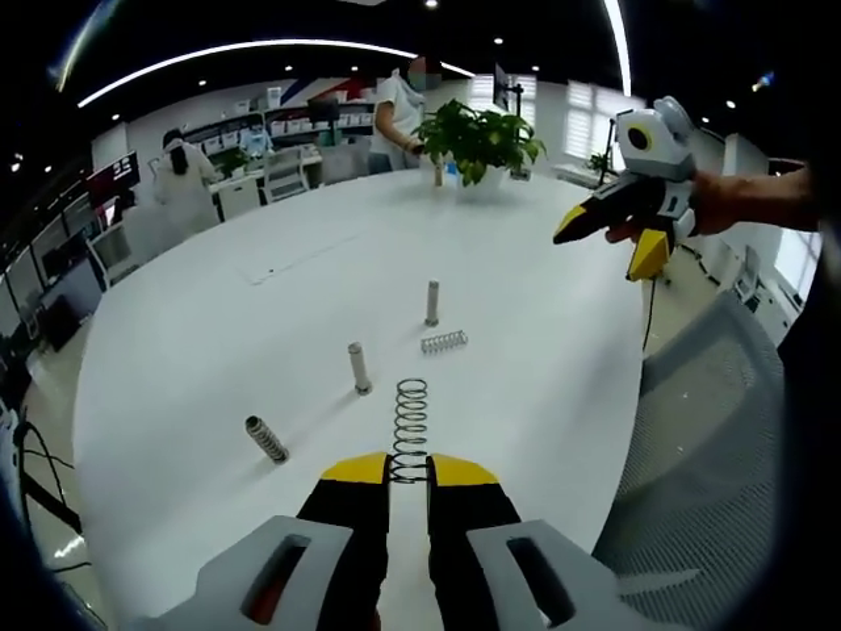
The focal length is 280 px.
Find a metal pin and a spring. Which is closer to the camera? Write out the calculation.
Metal pin: at (358, 362), depth ≈ 23.4 cm
Spring: at (442, 342), depth ≈ 30.6 cm
Comparison: 23.4 < 30.6
Closer to the camera: metal pin
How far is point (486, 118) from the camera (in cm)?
60.2
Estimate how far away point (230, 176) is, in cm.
250.0
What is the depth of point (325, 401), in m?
0.25
